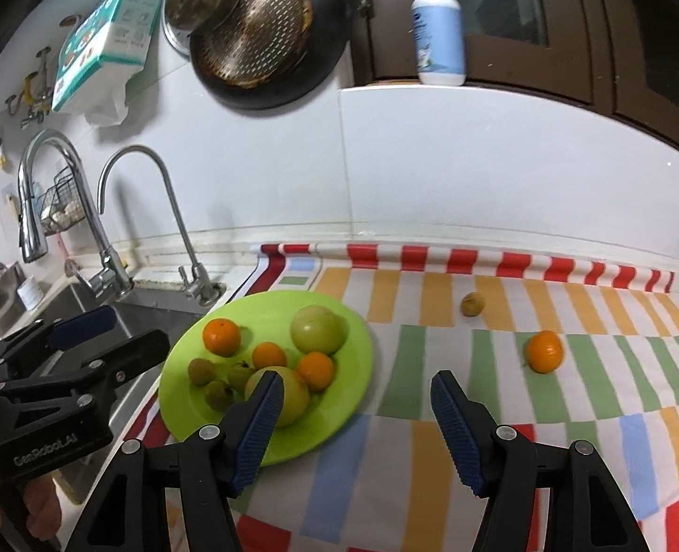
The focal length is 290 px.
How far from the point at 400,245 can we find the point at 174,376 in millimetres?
312

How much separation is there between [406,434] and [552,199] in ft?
1.11

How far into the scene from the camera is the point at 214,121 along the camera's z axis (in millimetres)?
360

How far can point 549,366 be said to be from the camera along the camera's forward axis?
0.659 feet

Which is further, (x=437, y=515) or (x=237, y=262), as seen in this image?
(x=237, y=262)

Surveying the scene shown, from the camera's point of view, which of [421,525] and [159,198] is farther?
[159,198]

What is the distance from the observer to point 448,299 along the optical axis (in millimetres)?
329

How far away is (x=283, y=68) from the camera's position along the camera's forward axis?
0.878 ft

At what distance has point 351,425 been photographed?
210 millimetres

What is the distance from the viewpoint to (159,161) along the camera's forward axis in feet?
0.98

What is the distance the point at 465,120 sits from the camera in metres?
0.28

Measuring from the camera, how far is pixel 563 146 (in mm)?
256

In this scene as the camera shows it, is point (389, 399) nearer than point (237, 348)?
Yes

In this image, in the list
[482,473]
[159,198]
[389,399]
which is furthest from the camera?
[159,198]

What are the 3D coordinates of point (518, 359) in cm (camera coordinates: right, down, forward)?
(17.6, 8.0, 23.7)

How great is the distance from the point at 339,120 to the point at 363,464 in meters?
0.36

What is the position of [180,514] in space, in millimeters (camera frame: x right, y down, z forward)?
(-131, 181, 142)

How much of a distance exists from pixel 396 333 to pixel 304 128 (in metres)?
0.28

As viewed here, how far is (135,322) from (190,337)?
0.22 meters

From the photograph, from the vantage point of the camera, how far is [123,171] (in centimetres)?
44.9

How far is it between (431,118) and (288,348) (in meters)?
0.31

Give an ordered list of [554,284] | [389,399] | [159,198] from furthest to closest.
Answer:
1. [159,198]
2. [554,284]
3. [389,399]

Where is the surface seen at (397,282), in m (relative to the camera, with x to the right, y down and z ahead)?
(0.076, 0.008, 0.373)
